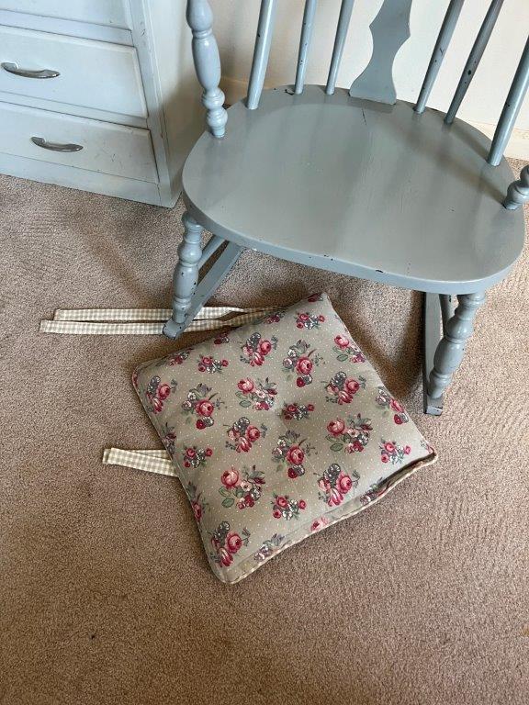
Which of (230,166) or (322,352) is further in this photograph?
(322,352)

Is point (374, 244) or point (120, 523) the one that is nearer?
point (374, 244)

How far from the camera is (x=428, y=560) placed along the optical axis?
0.92 meters

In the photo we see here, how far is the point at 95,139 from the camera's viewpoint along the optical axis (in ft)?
3.74

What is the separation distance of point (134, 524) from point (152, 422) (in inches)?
7.1

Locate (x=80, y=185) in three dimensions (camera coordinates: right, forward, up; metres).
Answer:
(-0.42, 1.28, 0.38)

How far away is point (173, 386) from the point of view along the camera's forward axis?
1002mm

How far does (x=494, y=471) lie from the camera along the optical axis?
100 centimetres

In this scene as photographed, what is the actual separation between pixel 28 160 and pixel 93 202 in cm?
16

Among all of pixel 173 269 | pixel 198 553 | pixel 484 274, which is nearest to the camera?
pixel 484 274

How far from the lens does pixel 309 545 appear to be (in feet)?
3.03

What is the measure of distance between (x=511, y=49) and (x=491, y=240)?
0.59 metres

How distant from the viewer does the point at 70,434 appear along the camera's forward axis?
3.31 ft

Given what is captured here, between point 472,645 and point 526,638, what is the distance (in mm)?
87

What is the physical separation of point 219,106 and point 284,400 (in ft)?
1.59

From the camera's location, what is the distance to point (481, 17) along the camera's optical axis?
1087mm

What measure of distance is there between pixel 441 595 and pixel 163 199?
0.96 metres

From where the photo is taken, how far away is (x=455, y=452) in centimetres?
102

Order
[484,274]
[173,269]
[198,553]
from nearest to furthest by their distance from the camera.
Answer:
[484,274], [198,553], [173,269]

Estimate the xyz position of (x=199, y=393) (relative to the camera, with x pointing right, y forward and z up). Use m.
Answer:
(-0.11, 0.99, -0.07)

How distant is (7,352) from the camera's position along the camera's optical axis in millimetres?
1092

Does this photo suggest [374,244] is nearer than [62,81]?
Yes

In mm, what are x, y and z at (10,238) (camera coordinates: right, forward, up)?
(-559, 1235, 252)
